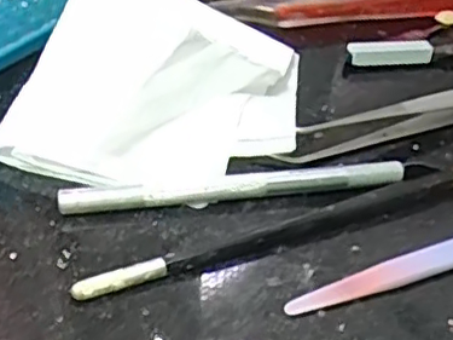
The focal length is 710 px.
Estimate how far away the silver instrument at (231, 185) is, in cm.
23.5
